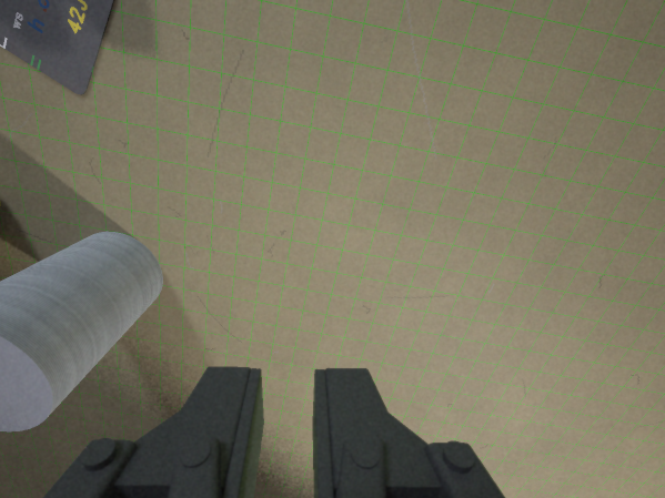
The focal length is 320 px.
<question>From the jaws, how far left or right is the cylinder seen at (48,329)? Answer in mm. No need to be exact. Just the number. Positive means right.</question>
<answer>-72</answer>
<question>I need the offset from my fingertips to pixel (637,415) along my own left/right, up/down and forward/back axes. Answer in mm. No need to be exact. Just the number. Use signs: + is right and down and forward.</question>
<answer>195, 96, 73</answer>
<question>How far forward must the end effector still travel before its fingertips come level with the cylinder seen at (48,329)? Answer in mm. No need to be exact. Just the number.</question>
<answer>23</answer>
